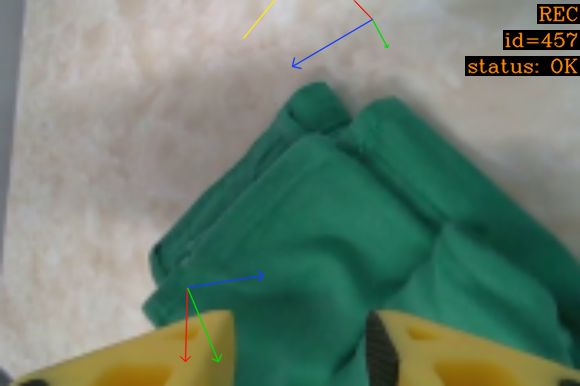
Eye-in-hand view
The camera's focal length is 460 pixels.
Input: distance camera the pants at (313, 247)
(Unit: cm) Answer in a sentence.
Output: That's 26.5 cm.
